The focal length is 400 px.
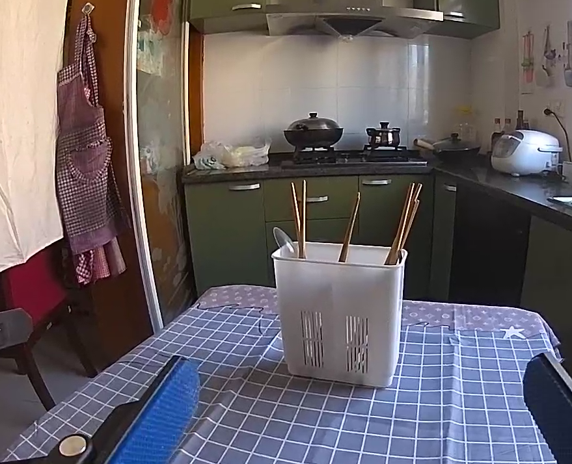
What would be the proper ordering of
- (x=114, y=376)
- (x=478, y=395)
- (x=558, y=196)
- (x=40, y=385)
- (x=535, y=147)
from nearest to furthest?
(x=478, y=395), (x=114, y=376), (x=558, y=196), (x=40, y=385), (x=535, y=147)

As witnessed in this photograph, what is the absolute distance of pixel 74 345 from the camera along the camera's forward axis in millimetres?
1611

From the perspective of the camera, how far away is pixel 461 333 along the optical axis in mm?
540

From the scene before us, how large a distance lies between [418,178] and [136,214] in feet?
4.43

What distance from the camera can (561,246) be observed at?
92.0 centimetres

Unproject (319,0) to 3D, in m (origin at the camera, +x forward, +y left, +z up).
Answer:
(1.953, -0.133, 1.284)

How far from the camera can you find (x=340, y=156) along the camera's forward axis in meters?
2.12

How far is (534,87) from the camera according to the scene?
1730 millimetres

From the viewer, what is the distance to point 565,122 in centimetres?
151.6

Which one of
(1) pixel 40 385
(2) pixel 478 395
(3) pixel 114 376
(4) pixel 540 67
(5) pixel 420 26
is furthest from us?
(5) pixel 420 26

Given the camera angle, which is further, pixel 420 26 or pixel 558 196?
pixel 420 26

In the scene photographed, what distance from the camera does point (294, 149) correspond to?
2.44m

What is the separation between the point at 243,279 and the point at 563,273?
156.6 centimetres

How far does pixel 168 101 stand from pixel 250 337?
153.7 centimetres

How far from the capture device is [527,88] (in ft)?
5.87

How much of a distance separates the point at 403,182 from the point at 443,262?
0.45m

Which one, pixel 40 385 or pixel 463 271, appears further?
pixel 463 271

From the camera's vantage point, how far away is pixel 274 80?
2348 millimetres

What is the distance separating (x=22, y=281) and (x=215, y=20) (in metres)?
1.60

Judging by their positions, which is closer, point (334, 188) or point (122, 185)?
point (122, 185)

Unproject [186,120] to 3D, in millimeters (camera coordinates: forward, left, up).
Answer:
(2094, 557, 604)

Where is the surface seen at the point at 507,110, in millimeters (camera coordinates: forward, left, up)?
(1940, -1217, 713)

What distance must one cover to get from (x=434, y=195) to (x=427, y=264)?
0.39 m
